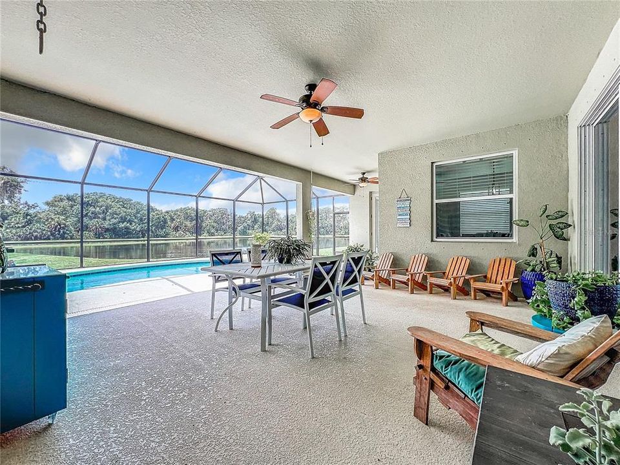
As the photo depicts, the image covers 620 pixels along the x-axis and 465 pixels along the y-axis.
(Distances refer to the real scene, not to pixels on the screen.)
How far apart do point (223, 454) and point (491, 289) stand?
413cm

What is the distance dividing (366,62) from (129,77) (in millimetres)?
2520

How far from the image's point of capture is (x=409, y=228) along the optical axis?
218 inches

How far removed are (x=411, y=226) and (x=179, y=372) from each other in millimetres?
4649

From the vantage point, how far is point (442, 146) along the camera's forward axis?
5145 millimetres

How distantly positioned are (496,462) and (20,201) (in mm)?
8357

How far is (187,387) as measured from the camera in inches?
76.2

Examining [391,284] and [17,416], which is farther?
[391,284]

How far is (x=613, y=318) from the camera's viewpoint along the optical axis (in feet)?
7.02

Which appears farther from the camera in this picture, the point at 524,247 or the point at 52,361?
the point at 524,247

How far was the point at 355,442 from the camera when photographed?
1.44m

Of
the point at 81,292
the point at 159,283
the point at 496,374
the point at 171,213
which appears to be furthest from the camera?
the point at 171,213

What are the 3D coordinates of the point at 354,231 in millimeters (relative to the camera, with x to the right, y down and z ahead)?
(1609, -35, 10078)

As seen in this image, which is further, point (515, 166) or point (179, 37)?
point (515, 166)

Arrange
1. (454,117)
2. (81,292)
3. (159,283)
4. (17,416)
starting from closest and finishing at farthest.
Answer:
(17,416) → (454,117) → (81,292) → (159,283)

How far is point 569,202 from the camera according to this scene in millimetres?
3934

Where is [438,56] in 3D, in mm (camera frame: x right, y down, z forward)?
(1212, -1664, 2658)

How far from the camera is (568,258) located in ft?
12.9

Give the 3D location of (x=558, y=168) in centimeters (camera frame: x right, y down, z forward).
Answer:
(362, -94, 410)

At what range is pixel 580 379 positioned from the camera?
45.8 inches

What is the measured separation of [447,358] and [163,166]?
7.12 metres

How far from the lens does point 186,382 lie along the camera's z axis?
2.01 meters

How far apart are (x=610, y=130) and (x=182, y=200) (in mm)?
8830
